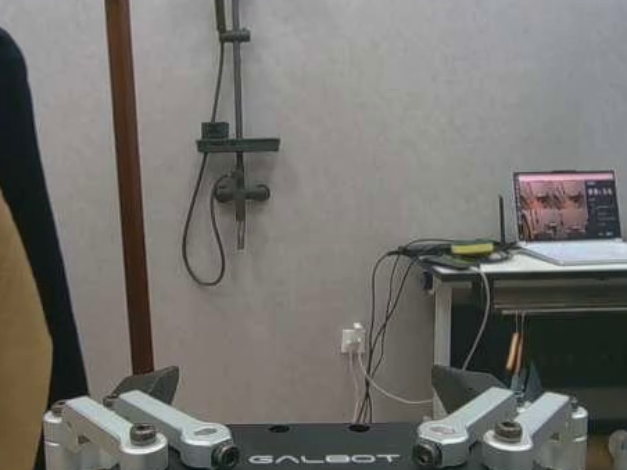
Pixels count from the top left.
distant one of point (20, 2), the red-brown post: point (20, 2)
